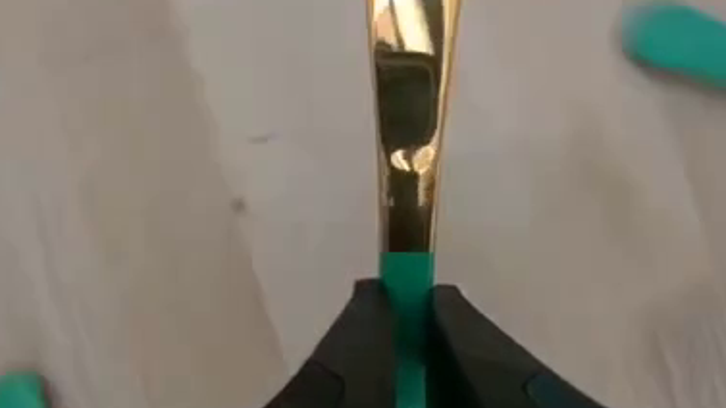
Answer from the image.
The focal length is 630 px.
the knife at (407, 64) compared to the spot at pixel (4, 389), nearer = The knife at (407, 64)
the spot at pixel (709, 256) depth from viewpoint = 19.4 cm
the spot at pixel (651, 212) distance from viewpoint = 19.6 cm
